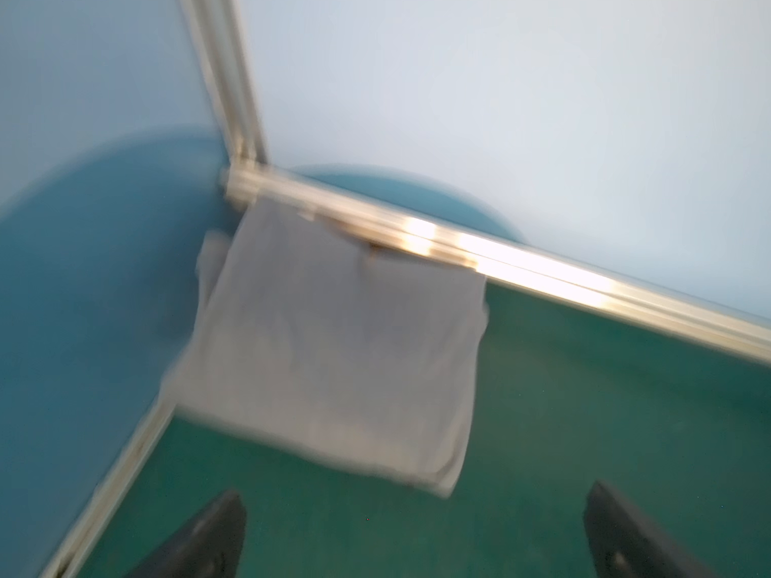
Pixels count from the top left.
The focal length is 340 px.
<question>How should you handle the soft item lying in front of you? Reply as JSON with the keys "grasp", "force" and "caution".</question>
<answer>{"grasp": "pinch a free edge facing away from the metal rail", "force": "gentle but firm enough that the fabric does not slip", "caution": "lift slowly so it does not unfold or snag on the frame"}</answer>
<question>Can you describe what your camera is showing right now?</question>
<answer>A blurry view shows a folded grey cloth lying on a green surface in a corner, beside pale panels with shiny metal framing, with two dark gripper fingers at the bottom edge.</answer>
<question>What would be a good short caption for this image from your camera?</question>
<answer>Grey cloth in a metal-framed corner</answer>
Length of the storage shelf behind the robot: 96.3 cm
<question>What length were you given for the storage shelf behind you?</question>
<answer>96.3 cm</answer>
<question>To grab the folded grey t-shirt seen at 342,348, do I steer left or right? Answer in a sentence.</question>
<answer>The side of the gripper that the folded grey t-shirt seen at 342,348 is on is the left.</answer>
